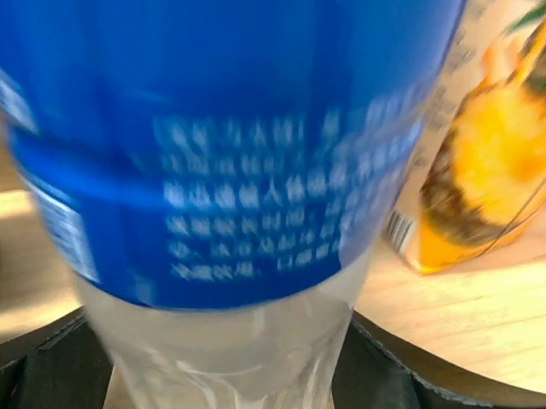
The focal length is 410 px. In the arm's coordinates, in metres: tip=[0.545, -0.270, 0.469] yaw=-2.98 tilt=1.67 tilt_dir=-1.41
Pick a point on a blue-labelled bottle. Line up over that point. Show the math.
Blue-labelled bottle: pixel (189, 253)
Spot straight below the gripper: (221, 338)
Offset right in the picture ≈ -0.003 m
Offset up in the picture ≈ -0.052 m (measured parallel to the ground, though from here the point appears above the landing spot)
Picture right, in the arm's axes = (cos(yaw), sin(yaw)) = (cos(-2.98), sin(-2.98)) = (-0.987, -0.161)
Picture up, in the arm's axes = (-sin(yaw), cos(yaw)) = (0.161, -0.987)
Move = offset right · picture right + offset up · picture up = -0.003 · (-0.987, -0.161) + (-0.052) · (0.161, -0.987) = (-0.005, 0.052) m
Goal = tip + move = (0.545, -0.270) + (-0.005, 0.052) = (0.540, -0.218) m
Distance to move = √((-0.005)² + 0.052²) = 0.052 m
Lined up already (within 0.02 m)? 0.052 ≥ 0.02, so no
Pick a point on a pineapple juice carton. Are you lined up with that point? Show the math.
Pineapple juice carton: pixel (495, 152)
Spot straight below the gripper: (221, 338)
Offset right in the picture ≈ 0.095 m
Offset up in the picture ≈ 0.035 m
Picture right, in the arm's axes = (cos(yaw), sin(yaw)) = (cos(-2.98), sin(-2.98)) = (-0.987, -0.161)
Picture up, in the arm's axes = (-sin(yaw), cos(yaw)) = (0.161, -0.987)
Move = offset right · picture right + offset up · picture up = 0.095 · (-0.987, -0.161) + 0.035 · (0.161, -0.987) = (-0.088, -0.050) m
Goal = tip + move = (0.545, -0.270) + (-0.088, -0.050) = (0.457, -0.320) m
Distance to move = √((-0.088)² + (-0.050)²) = 0.101 m
Lined up (within 0.02 m)? 0.101 ≥ 0.02, so no
